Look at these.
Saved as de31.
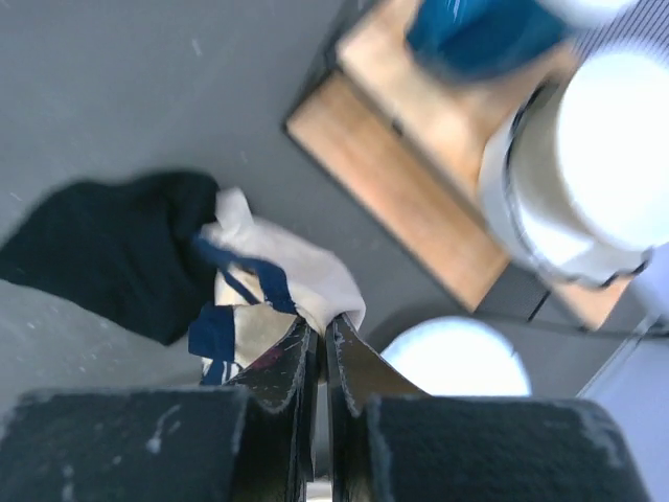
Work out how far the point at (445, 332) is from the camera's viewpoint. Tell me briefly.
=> The depth is 42.8 cm.
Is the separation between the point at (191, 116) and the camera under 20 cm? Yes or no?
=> no
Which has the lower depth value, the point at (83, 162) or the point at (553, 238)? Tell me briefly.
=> Pretty sure it's the point at (553, 238).
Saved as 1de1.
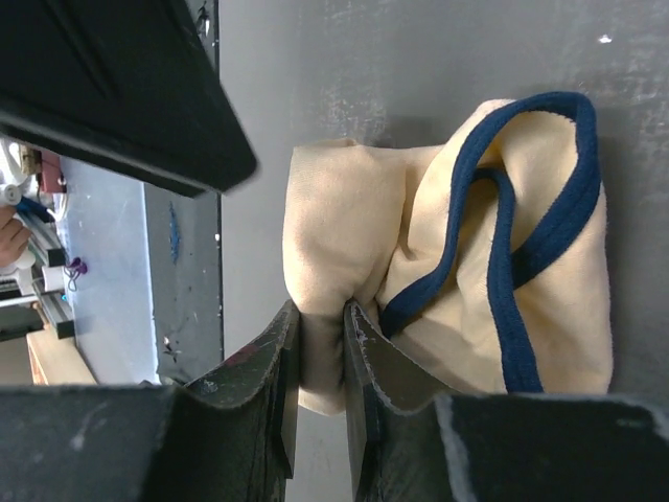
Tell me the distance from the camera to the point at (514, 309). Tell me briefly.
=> That's 9.1 cm.
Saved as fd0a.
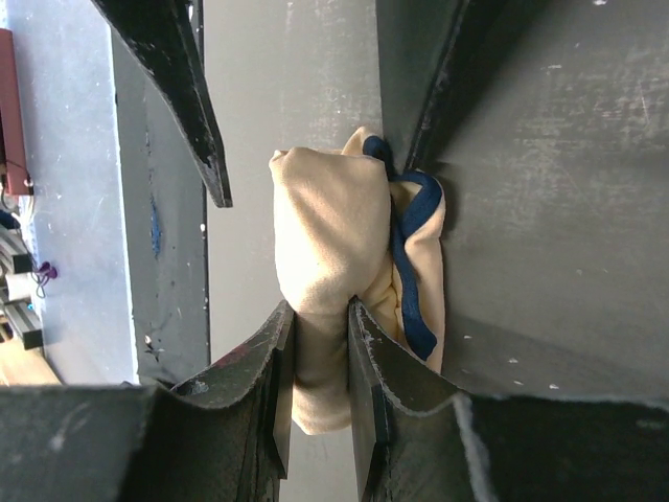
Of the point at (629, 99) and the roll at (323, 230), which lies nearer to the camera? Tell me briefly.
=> the point at (629, 99)
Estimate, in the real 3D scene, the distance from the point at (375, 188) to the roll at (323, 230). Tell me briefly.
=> Close to 2.1 cm.
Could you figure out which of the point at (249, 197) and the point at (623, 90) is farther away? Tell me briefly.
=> the point at (249, 197)
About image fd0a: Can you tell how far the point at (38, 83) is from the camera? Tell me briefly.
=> Approximately 44.6 cm.
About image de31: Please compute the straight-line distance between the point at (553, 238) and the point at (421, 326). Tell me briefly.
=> Estimated: 18.8 cm.
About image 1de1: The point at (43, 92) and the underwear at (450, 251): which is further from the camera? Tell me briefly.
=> The underwear at (450, 251), by depth.
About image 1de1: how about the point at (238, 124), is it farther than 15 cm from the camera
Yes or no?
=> no
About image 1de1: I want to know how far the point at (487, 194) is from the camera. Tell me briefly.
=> Maybe 10.8 cm.
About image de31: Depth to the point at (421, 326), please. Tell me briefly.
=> About 41.4 cm from the camera.
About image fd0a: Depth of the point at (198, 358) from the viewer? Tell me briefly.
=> Roughly 27.9 cm.
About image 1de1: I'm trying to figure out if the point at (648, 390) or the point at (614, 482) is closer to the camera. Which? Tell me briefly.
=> Pretty sure it's the point at (614, 482).
